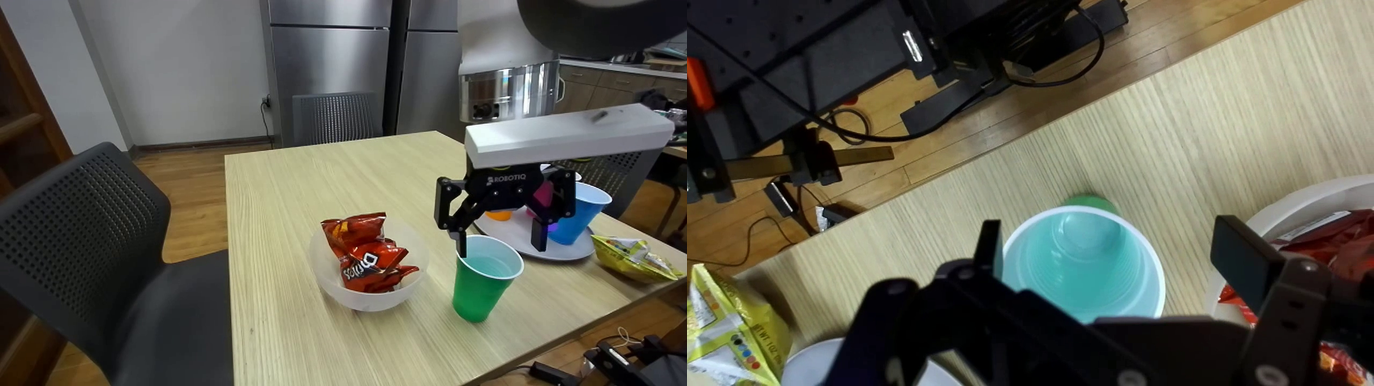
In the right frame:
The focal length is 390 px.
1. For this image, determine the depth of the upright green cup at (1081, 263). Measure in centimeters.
Roughly 32 cm from the viewpoint.
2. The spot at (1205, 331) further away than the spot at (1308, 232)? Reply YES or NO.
NO
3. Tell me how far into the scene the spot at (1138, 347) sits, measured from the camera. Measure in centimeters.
I'd estimate 9 cm.
